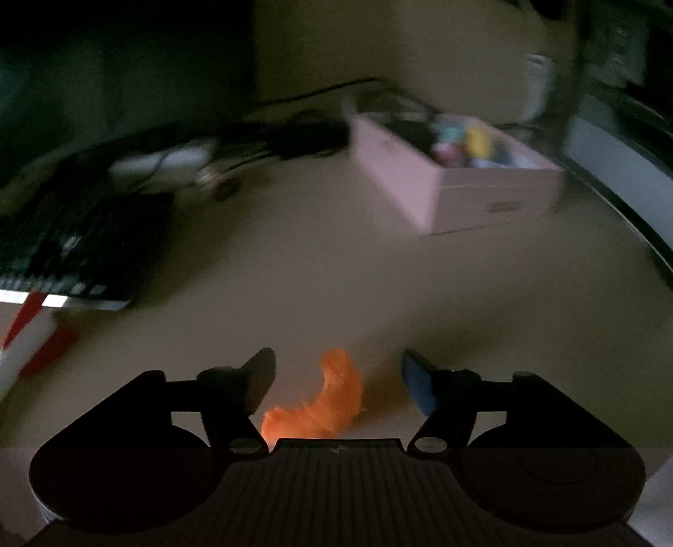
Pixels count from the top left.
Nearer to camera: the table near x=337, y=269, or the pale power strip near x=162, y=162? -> The table is nearer.
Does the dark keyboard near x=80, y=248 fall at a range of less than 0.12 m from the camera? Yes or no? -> No
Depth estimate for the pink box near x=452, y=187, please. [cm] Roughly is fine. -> I'd say 26 cm.
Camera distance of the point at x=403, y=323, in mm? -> Roughly 212 mm.
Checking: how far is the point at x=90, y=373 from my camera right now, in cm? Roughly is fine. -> It's about 17 cm away.
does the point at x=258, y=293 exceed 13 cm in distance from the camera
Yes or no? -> Yes
